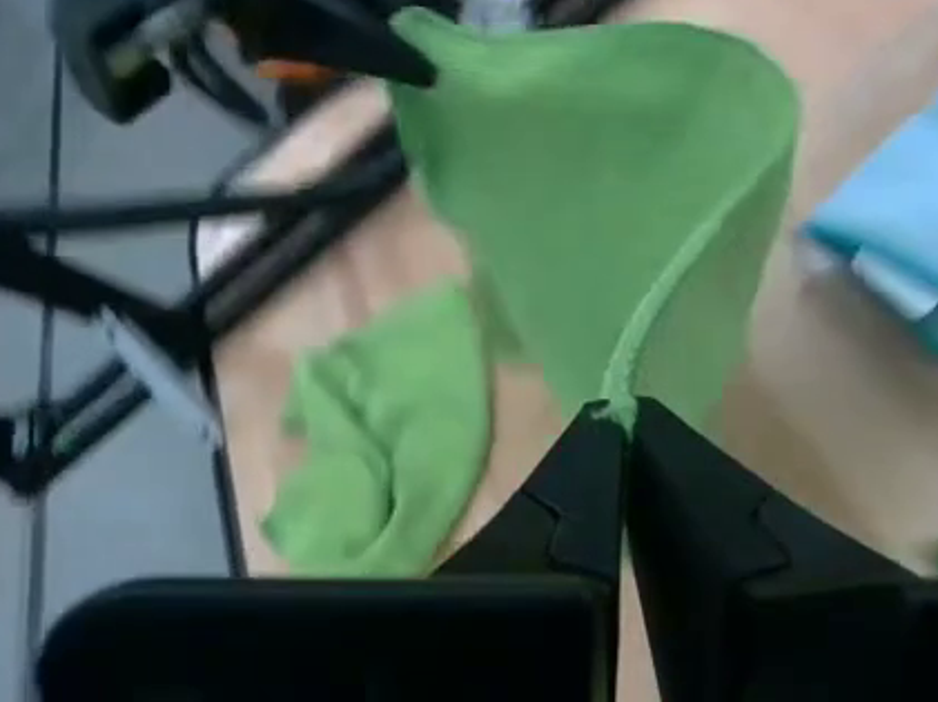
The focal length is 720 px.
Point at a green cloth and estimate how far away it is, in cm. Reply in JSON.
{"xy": [388, 408], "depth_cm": 52.6}
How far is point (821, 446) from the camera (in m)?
0.40
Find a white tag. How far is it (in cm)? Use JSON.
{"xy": [174, 391], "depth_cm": 63.9}
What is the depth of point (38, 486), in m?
0.75
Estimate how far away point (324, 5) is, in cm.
27.4
